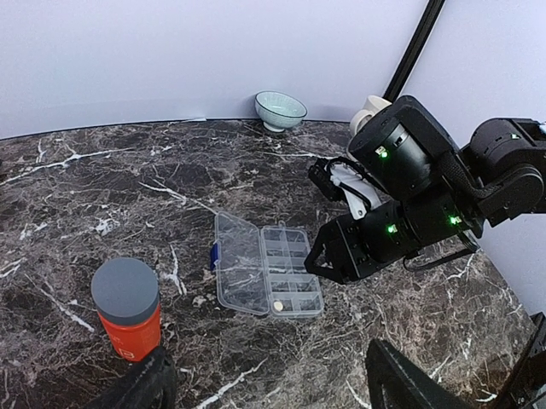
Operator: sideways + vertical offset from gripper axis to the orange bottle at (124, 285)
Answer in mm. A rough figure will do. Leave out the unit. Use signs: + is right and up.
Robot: [-105, -43]
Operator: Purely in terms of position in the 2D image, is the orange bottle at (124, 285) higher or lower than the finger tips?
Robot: higher
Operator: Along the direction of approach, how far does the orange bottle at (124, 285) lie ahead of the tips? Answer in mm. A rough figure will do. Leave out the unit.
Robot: 87
